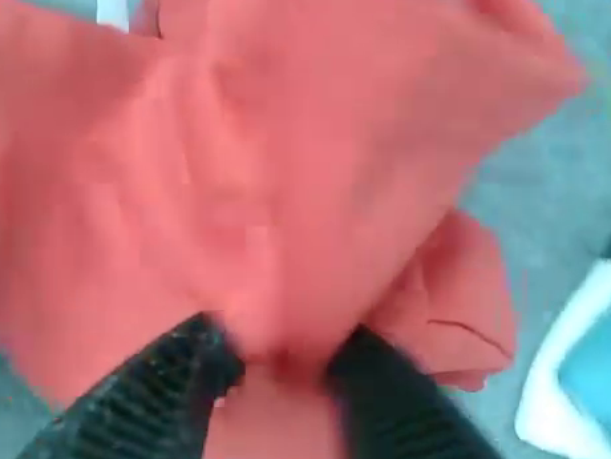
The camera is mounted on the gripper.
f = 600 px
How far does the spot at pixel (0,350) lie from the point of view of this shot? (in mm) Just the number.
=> 257
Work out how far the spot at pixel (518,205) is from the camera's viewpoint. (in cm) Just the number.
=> 24.8
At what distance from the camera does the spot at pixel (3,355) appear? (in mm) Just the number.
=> 259
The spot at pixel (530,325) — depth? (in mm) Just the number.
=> 259
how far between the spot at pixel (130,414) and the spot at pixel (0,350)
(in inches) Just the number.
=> 7.6
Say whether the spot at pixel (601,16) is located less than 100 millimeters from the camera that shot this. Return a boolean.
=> False
